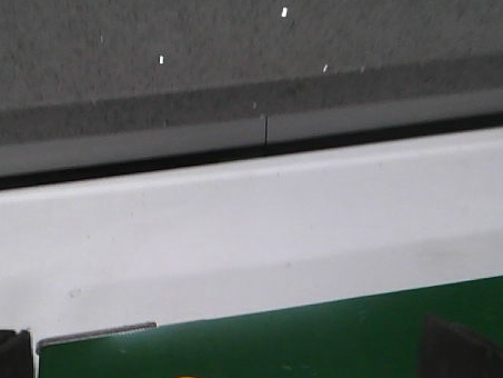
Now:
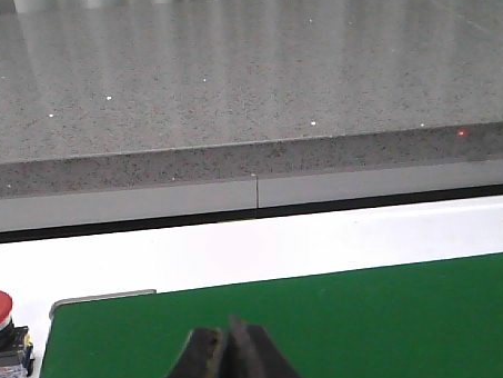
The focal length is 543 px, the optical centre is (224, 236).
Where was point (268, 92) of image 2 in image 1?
out of view
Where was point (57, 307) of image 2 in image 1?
[41, 348]
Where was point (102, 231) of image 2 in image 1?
[80, 177]
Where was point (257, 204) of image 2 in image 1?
[265, 139]
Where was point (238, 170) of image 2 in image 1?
[243, 111]
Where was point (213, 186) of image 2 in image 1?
[213, 126]
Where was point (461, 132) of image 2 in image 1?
out of view
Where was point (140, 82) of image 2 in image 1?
out of view
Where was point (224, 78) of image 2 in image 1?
out of view
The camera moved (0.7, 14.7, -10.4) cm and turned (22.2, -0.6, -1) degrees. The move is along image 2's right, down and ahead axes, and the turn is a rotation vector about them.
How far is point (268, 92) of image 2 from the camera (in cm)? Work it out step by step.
Same point in image 1: out of view, so can't triangulate
Depth by eye ≈ 65.9 cm
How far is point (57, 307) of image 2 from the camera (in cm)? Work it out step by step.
Same point in image 1: (41, 348)
Lens distortion: small
With the camera's turn undone = (41, 348) rotated by (-22.2, 0.6, 1) degrees = (11, 595)
Parallax in y = 595 - 307 = 288 px
Pixels from centre = 595 - 236 = 359 px
Depth = (focal length · move down - pixels from centre · move ahead) / parallax = (543 · 14.7 - 359 · (-10.4)) / 288 = (7982.1 - (-3733.6)) / 288 = 11715.7 / 288 = 40.7 cm
